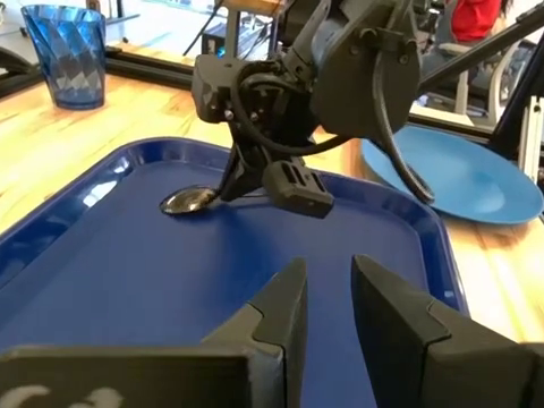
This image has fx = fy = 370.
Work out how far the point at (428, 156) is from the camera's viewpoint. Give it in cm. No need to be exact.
approx. 54 centimeters
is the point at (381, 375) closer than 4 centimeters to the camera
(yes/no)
no
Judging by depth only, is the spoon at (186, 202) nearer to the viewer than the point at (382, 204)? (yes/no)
yes
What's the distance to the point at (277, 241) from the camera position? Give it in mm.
approx. 342 millimeters
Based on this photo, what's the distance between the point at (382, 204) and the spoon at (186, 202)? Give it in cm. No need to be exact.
approx. 22 centimeters
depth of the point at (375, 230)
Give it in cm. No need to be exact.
approx. 38 centimeters
